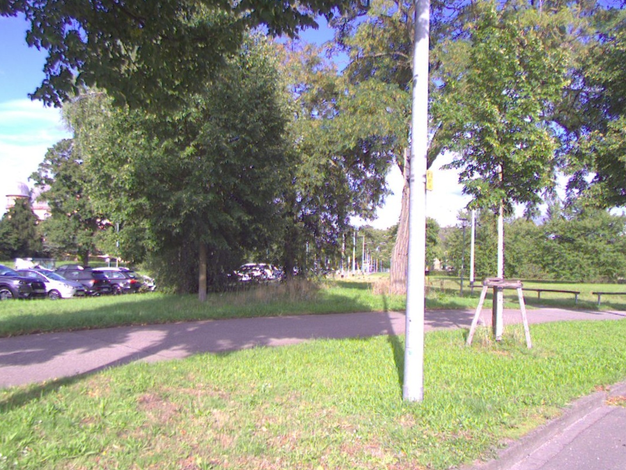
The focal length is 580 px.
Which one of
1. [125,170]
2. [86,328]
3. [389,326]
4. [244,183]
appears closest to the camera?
[86,328]

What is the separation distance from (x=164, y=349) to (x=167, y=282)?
13091 millimetres

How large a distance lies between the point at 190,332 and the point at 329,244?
21482 millimetres

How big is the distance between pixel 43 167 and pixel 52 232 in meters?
8.39

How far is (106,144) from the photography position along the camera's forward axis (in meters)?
14.9

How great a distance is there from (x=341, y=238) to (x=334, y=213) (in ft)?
4.50

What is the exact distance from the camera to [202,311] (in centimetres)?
1389

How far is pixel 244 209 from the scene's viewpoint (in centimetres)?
1597

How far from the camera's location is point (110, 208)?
52.6ft

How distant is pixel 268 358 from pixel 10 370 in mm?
3465

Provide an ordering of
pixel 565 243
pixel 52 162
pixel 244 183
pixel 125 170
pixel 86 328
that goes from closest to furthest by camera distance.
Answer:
pixel 86 328 < pixel 125 170 < pixel 244 183 < pixel 565 243 < pixel 52 162

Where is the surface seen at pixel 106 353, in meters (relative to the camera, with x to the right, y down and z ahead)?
(-3.13, 1.73, 8.43)

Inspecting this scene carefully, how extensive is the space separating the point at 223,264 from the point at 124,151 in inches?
460

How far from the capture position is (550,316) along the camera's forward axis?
59.6ft

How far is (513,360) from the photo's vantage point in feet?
27.5

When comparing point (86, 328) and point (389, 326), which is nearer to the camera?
point (86, 328)

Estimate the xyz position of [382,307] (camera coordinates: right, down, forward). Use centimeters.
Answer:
(210, 218, 1798)

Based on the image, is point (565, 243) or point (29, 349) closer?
point (29, 349)

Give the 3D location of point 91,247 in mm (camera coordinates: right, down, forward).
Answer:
(-26406, 1354, 66557)

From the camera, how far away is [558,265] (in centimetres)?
6197

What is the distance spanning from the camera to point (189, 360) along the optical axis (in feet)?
25.9

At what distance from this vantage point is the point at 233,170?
55.8 feet

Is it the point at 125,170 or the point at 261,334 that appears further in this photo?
the point at 125,170
